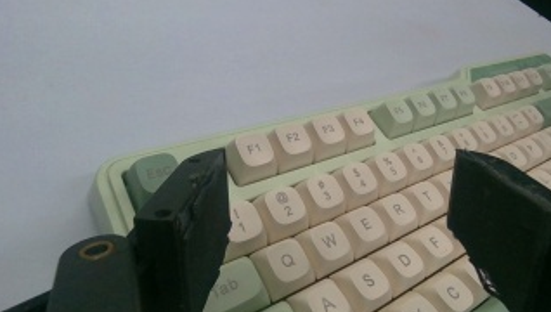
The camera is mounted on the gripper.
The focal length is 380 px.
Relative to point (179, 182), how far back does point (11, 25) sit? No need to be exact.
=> 6 inches
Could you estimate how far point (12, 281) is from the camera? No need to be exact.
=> 5 inches
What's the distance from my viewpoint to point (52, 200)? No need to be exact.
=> 6 inches
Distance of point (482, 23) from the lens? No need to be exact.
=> 16 inches
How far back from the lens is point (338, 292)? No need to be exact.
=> 5 inches
